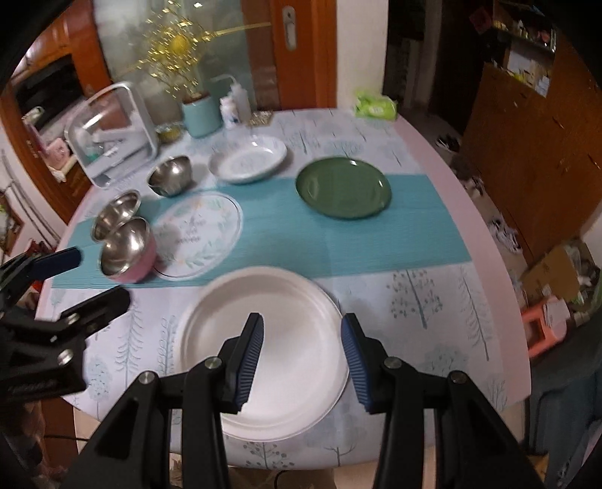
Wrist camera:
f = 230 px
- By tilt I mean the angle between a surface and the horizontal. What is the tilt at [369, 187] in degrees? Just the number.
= 12
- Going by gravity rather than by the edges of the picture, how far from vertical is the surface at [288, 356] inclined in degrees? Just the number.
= 88
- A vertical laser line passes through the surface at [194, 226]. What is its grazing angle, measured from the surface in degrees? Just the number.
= 90
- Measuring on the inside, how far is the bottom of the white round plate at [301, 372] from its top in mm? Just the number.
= 19
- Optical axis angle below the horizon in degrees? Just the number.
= 54
